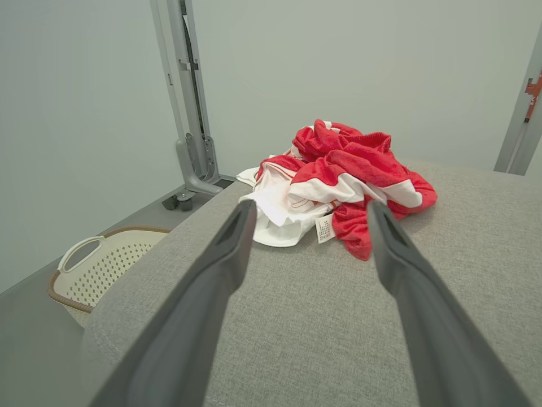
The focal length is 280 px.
(1) how far the spot at pixel x=292, y=235 from the spot at pixel x=419, y=323
I need it in mm. Answer in a sentence.
Solution: That's roughly 243 mm.
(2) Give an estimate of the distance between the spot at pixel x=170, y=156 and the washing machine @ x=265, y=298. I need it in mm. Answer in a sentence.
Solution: This photo doesn't show any washing machine.
(3) If you measured from the camera, would the spot at pixel x=254, y=134 or the spot at pixel x=418, y=265 be closer? Answer in a sentence.
Solution: I'd say the spot at pixel x=418, y=265.
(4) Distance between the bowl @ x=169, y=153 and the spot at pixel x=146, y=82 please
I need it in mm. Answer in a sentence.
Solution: I don't see a bowl.
(5) What depth does the camera see the garment @ x=336, y=180 at, in mm? Tell me briefly.
Solution: 314 mm from the camera.
